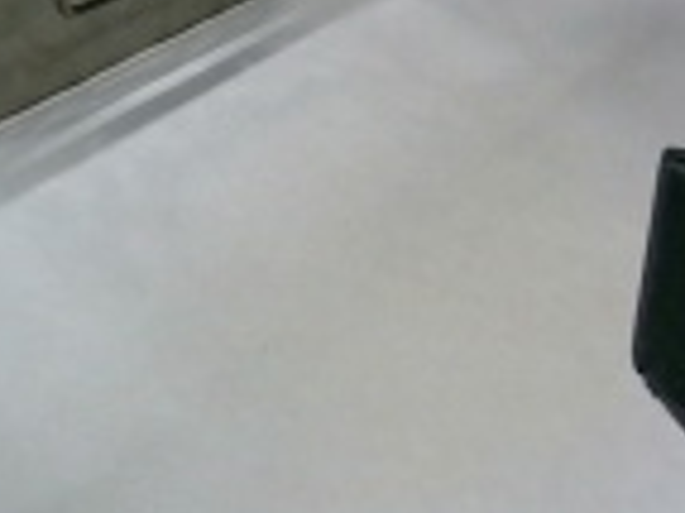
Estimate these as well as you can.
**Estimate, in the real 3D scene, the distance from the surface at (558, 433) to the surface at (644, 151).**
0.13m

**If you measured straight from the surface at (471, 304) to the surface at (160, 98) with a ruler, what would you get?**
0.11m

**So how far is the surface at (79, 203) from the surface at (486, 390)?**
0.12m

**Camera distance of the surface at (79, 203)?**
0.27m

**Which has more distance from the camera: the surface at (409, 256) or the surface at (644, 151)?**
the surface at (644, 151)

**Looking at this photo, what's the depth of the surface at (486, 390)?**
0.27m

